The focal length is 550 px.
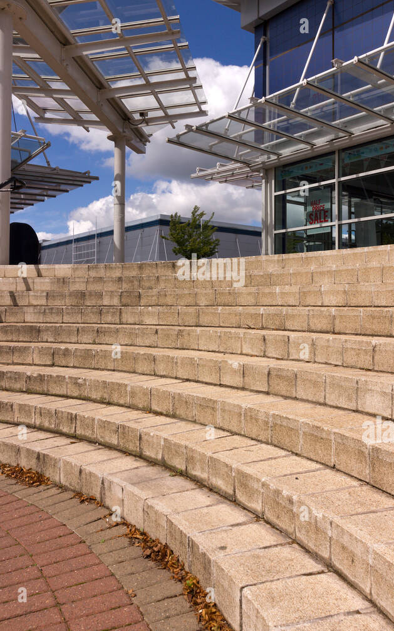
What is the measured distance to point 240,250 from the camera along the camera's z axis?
38563 mm

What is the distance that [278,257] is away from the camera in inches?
338

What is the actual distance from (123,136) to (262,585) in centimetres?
1574

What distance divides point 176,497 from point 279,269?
487 centimetres

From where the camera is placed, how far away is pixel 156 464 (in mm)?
4209

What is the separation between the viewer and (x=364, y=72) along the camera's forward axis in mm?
9544

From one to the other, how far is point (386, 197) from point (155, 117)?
750cm

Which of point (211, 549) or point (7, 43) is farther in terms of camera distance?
point (7, 43)

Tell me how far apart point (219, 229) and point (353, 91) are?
2723cm

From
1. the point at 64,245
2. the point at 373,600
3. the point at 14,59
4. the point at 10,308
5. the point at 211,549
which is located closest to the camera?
the point at 373,600

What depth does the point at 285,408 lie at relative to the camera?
3.93 m

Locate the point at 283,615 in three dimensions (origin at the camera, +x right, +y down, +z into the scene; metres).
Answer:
(0.34, 1.16, 2.15)

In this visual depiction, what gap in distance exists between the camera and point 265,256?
343 inches

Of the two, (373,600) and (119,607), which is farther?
(119,607)

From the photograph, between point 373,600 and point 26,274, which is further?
point 26,274

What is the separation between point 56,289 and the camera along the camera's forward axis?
8.87 metres

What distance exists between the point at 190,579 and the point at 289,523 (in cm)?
60

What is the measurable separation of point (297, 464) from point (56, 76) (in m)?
13.5

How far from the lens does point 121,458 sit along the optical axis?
14.6ft

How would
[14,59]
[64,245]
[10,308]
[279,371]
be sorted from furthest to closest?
[64,245], [14,59], [10,308], [279,371]

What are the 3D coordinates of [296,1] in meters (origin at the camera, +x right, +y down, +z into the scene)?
(2.96, -9.34, 15.88)

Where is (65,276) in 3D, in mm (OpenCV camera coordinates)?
(-2192, -652, 9162)

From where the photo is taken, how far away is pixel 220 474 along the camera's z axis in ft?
11.4
